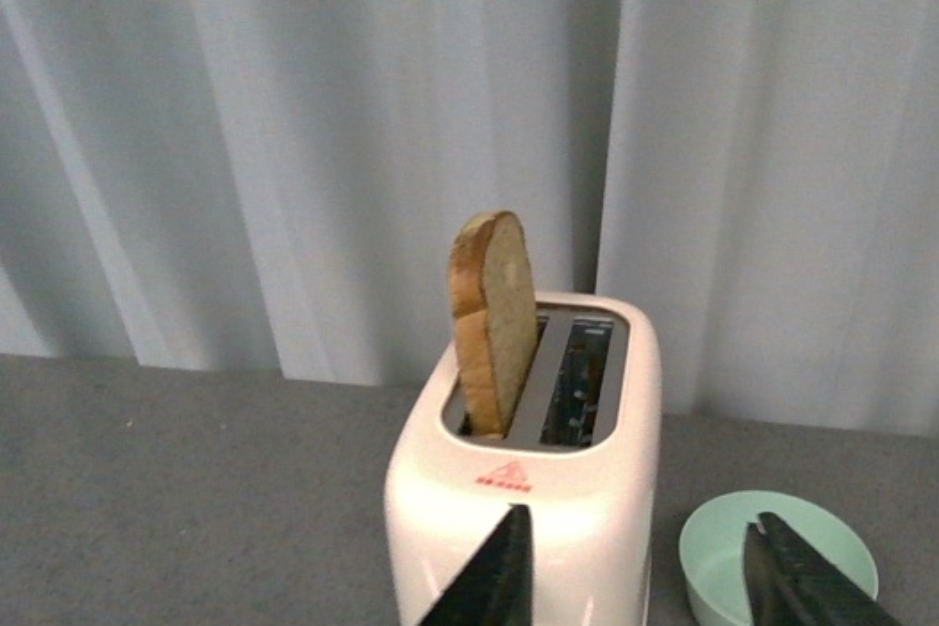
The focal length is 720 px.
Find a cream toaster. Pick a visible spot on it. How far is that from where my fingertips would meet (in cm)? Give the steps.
Where the fingertips would meet: pixel (632, 534), depth: about 10.2 cm
Cream toaster: pixel (577, 459), depth: about 32.6 cm
Ahead = object depth - fingertip depth = 32.6 - 10.2 = 22.4 cm
Right of the fingertips: about -0.6 cm
Down from the fingertips: about 1.3 cm
Total distance = sqrt(ahead^2 + right^2 + down^2) = sqrt(22.4^2 + (-0.6)^2 + 1.3^2) = 22.4 cm
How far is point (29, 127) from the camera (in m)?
0.58
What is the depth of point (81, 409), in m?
0.64
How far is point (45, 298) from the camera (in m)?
0.68
